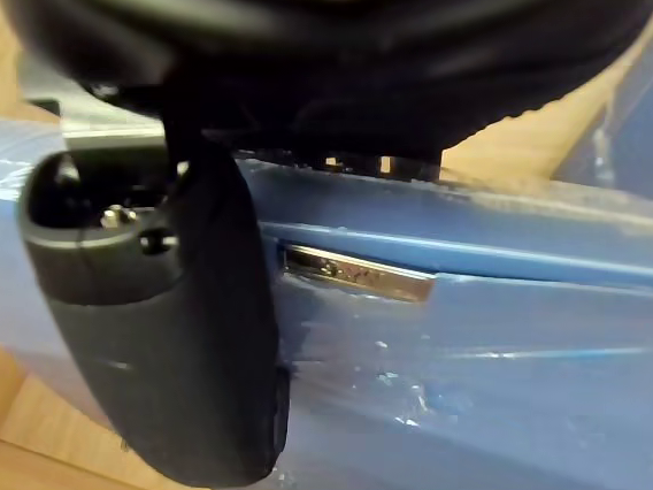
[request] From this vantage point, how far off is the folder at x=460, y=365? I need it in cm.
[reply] 8.7
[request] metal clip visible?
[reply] Yes.
